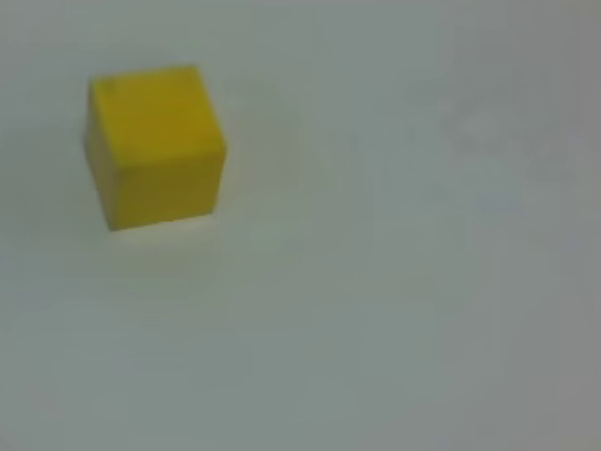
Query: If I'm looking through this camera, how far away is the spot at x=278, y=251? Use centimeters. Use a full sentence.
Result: The distance between the lens and the spot at x=278, y=251 is 39.5 cm.
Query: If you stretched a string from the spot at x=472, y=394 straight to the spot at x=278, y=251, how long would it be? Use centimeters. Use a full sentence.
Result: The real-world distance between the spot at x=472, y=394 and the spot at x=278, y=251 is approximately 7.8 cm.
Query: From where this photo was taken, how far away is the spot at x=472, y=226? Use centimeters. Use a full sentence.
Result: The estimated depth of the spot at x=472, y=226 from the camera is 41.7 cm.
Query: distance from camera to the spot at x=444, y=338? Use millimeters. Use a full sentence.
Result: From the viewpoint of this photo, the spot at x=444, y=338 is 385 mm away.
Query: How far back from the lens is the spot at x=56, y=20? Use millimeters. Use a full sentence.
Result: From the lens, the spot at x=56, y=20 is about 445 mm away.
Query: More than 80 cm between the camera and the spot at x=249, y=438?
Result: Nope.
